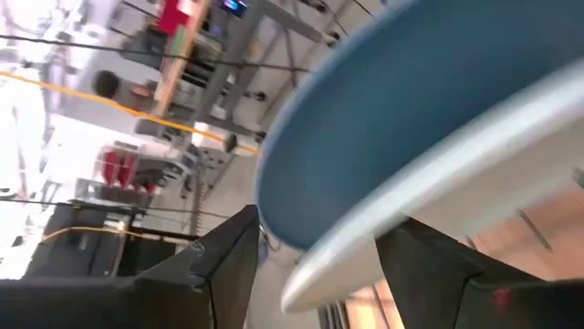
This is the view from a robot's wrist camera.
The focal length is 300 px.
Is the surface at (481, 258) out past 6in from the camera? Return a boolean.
false

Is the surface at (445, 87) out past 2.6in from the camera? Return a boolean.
true

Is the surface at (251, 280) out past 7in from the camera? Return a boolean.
false

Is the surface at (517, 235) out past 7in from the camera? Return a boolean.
true

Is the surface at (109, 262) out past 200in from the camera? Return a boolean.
false

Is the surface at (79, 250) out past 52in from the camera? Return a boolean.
true

